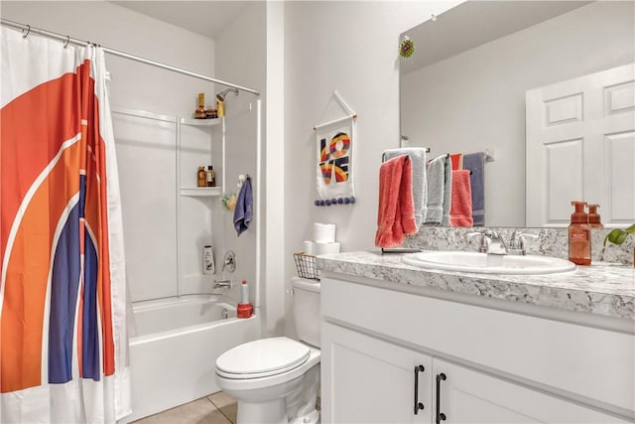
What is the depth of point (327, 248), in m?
1.917
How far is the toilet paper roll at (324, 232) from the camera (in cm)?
195.9
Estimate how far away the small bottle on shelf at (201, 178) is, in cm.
291.6
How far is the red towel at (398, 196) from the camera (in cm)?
139.1
